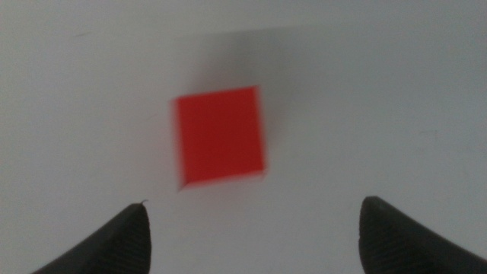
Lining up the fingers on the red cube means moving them 19 mm left and 10 mm up.
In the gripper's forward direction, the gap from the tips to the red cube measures 90 mm.
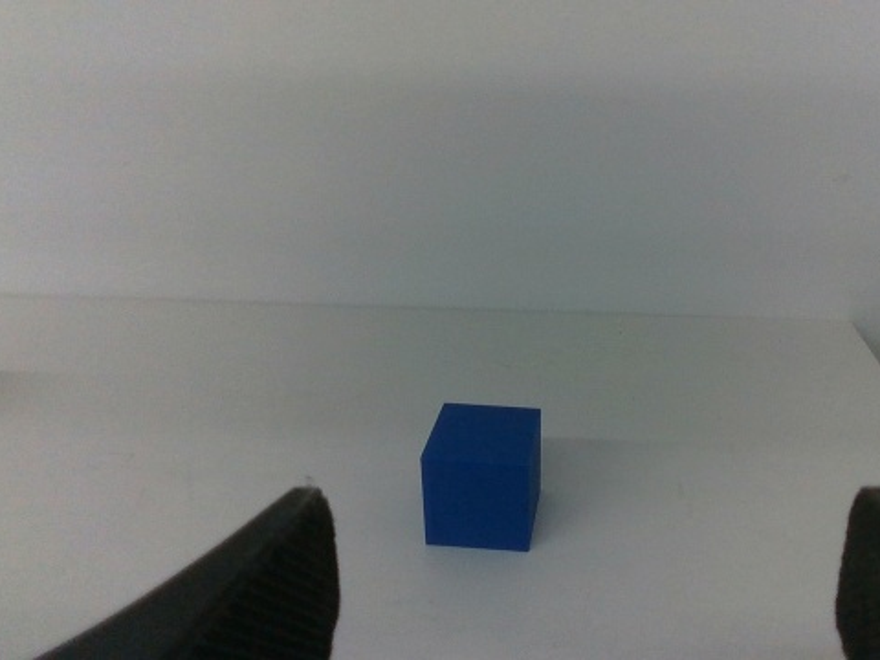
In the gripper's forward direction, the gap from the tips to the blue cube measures 238 mm.
